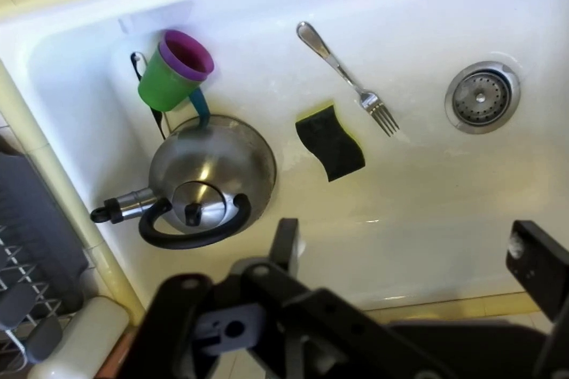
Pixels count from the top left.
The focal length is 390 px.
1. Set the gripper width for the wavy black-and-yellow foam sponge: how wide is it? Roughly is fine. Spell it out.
sixty-five millimetres
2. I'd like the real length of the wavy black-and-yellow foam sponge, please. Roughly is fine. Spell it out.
one hundred sixteen millimetres
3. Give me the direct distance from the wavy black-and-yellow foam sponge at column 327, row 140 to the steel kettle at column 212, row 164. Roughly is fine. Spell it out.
one hundred eighty-one millimetres
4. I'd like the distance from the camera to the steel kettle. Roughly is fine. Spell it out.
five hundred fifty-three millimetres
